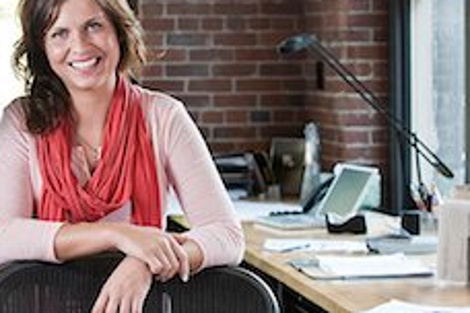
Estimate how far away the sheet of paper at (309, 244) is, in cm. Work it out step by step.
Edges: (263, 244), (366, 246)
Physical size ≈ 32.5 cm
Size in the image = sqrt((366 - 263)^2 + (246 - 244)^2) = 103 px
Focal length ≈ 1480 px
Depth = focal length * physical size / size in the image = 1480 * 32.5 / 103 = 467.0 cm
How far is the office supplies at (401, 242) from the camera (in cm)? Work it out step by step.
Edges: (366, 243), (437, 244)
Physical size ≈ 21.7 cm
Size in the image = sqrt((437 - 366)^2 + (244 - 243)^2) = 71 px
Depth = focal length * physical size / size in the image = 1480 * 21.7 / 71 = 452.3 cm
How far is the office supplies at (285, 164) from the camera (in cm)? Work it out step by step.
Edges: (286, 137), (285, 199)
Physical size ≈ 27.0 cm
Size in the image = sqrt((286 - 285)^2 + (199 - 137)^2) = 62 px
Depth = focal length * physical size / size in the image = 1480 * 27.0 / 62 = 644.5 cm
